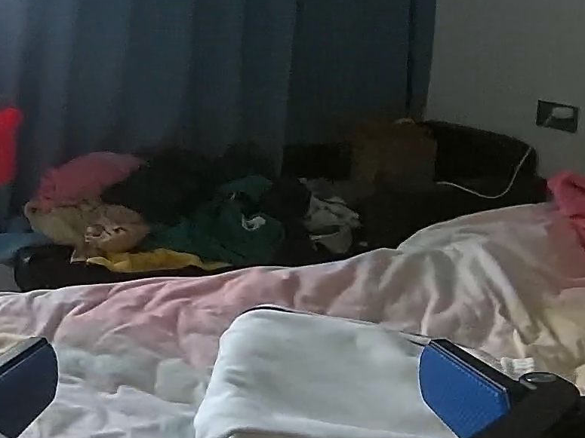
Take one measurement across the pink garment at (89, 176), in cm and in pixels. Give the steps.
Actual span ≈ 31.9 cm
Edge pixels: (38, 190), (141, 163)
Span in the image = √((141 - 38)² + (190 - 163)²) = 106 px
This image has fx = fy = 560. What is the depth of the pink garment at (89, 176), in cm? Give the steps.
Distance = focal length × actual span / span in the image = 560 × 31.9 / 106 = 168.5 cm
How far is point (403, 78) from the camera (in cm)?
215.0
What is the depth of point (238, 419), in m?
0.458
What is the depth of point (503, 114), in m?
1.854
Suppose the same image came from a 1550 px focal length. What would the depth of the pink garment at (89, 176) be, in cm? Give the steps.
Distance = focal length × actual span / span in the image = 1550 × 31.9 / 106 = 466.5 cm
